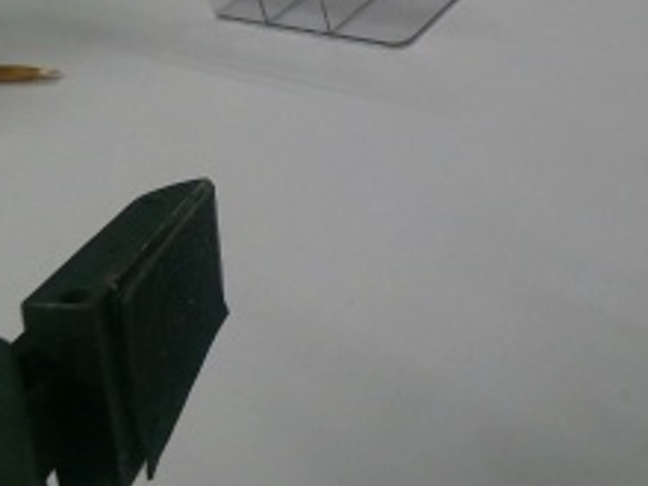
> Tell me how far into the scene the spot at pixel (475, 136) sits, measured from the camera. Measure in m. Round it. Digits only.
0.23
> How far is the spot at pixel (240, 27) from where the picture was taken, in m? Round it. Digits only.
0.34
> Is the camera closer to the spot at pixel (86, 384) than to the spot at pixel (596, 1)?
yes
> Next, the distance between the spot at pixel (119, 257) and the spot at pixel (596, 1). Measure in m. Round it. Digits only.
0.27
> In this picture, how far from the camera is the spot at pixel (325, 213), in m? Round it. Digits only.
0.22
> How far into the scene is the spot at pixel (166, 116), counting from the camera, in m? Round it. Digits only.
0.29
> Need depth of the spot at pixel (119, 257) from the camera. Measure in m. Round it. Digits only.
0.08
